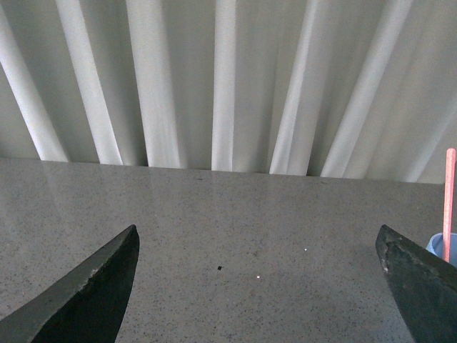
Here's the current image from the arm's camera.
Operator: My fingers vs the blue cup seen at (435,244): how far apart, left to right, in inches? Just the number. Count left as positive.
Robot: -10.0
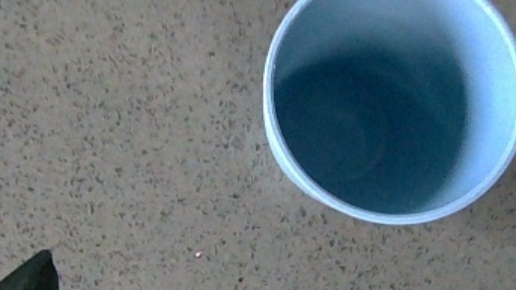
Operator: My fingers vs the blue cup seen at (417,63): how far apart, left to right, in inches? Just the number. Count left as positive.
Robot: -2.2
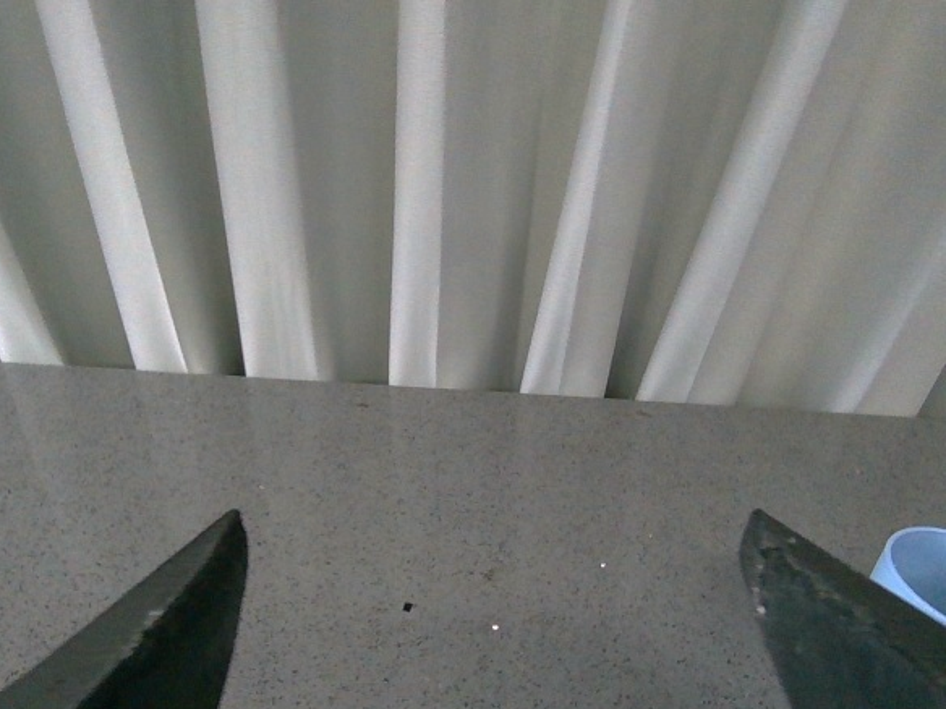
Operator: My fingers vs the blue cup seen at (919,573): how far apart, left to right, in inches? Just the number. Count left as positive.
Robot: -10.8
